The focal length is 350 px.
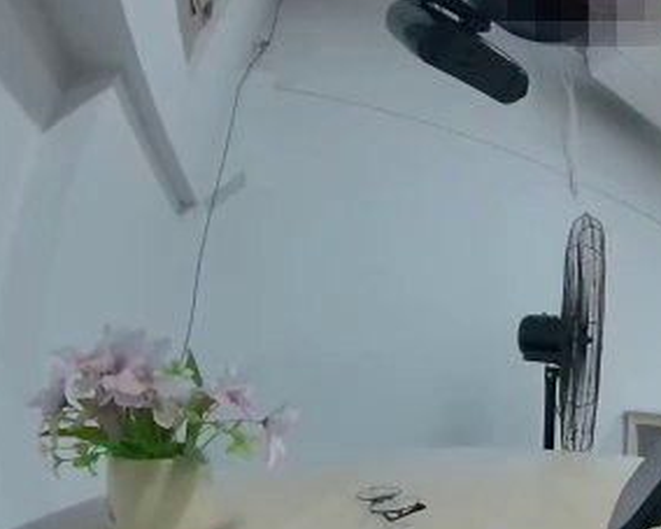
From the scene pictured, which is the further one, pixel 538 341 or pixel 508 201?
pixel 508 201

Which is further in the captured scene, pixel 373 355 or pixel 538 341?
pixel 373 355

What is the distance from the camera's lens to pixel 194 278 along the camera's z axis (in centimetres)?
136.4

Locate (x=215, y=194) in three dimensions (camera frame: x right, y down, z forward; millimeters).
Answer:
(-449, -276, 1478)

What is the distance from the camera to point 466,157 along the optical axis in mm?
1692

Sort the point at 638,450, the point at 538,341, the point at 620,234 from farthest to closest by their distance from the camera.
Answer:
the point at 620,234 > the point at 638,450 > the point at 538,341

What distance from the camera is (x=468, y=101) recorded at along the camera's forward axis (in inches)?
71.09

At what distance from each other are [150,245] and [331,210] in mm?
683

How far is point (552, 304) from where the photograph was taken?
1.51 m

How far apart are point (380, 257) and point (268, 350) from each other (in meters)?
0.57

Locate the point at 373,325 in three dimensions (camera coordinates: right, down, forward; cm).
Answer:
(16.4, 23.7, 140.0)

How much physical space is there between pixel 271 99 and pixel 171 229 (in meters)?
0.71

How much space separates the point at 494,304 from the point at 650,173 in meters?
1.78

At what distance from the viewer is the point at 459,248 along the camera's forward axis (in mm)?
1538

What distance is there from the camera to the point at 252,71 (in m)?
1.68

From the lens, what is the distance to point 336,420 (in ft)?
4.20

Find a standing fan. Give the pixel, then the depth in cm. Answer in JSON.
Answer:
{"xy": [566, 332], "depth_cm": 82.1}

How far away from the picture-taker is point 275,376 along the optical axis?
4.288ft
